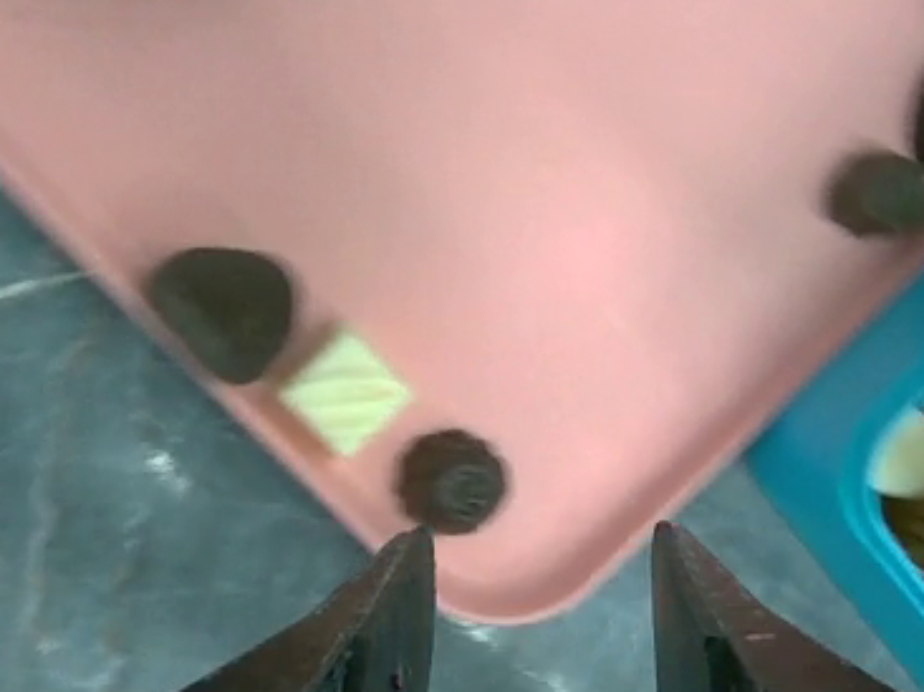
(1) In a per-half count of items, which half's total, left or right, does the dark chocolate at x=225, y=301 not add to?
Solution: Right
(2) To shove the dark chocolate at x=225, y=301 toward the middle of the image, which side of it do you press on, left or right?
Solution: Left
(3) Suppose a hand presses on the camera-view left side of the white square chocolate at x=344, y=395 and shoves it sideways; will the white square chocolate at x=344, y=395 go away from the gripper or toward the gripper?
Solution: Toward the gripper
